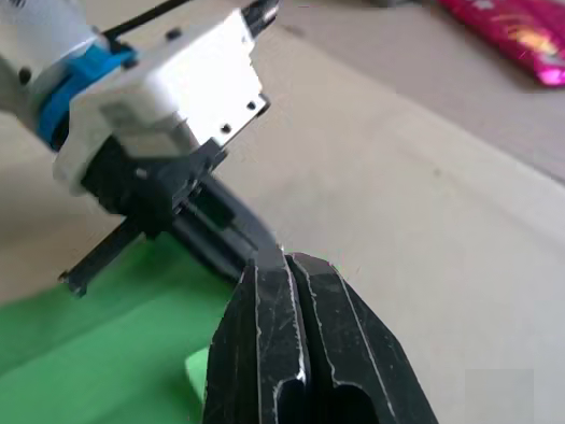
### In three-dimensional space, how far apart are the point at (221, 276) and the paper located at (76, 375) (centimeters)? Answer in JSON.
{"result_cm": 7.4}

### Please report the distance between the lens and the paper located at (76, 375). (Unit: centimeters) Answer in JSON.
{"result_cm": 17.0}

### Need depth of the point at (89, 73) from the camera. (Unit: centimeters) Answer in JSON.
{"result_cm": 17.2}

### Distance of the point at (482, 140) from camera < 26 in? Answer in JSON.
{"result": true}

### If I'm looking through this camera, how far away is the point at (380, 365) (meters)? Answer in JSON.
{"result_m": 0.064}

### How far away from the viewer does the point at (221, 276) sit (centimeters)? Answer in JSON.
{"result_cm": 19.9}

